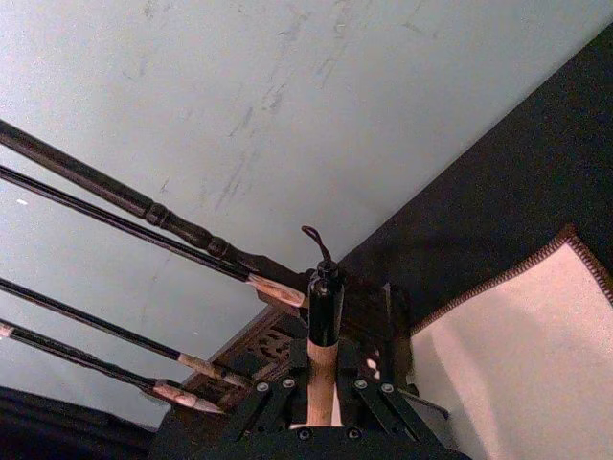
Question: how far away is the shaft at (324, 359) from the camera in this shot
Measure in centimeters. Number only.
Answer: 14.5

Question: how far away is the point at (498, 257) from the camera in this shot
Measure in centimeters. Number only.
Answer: 24.7

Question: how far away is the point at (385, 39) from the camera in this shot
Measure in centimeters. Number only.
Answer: 29.0

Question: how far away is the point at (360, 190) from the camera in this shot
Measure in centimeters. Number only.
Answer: 38.9

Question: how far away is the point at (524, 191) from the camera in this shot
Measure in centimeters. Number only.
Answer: 25.3

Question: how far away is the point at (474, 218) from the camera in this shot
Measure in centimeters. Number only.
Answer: 28.4

